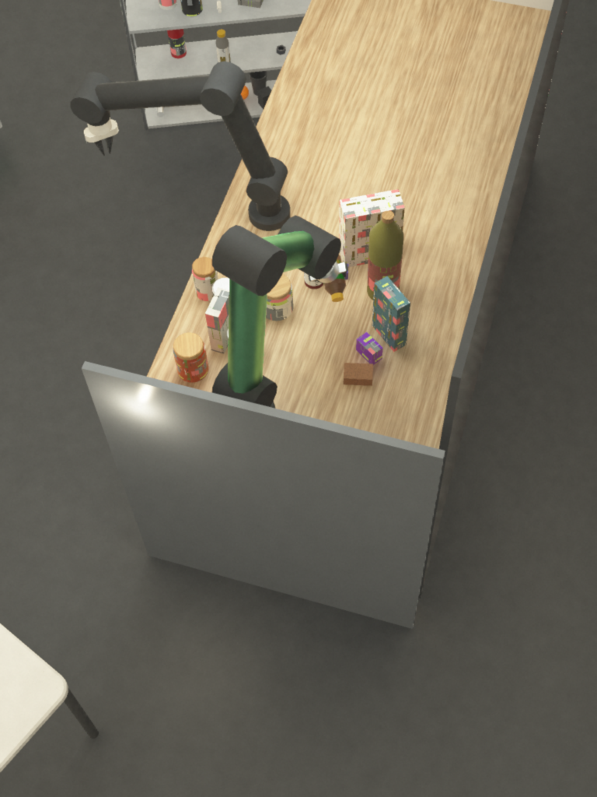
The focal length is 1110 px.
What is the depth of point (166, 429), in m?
2.60
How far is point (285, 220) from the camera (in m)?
3.13
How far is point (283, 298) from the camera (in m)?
2.91
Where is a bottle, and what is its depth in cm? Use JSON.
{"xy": [385, 252], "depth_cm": 281.7}
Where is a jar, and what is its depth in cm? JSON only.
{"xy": [190, 357], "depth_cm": 278.8}
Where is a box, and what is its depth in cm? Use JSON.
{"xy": [218, 321], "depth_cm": 280.3}
